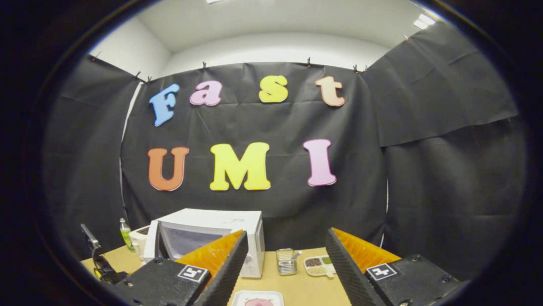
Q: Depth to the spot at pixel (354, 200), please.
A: 833 millimetres.
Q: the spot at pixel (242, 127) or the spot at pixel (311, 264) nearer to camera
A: The spot at pixel (311, 264).
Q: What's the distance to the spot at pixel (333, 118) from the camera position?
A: 948 millimetres.
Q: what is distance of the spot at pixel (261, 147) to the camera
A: 920 millimetres.
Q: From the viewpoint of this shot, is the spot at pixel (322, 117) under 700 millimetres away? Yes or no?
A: No.
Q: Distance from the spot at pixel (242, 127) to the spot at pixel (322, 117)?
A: 496 millimetres.
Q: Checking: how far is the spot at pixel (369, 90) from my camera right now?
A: 980 millimetres.
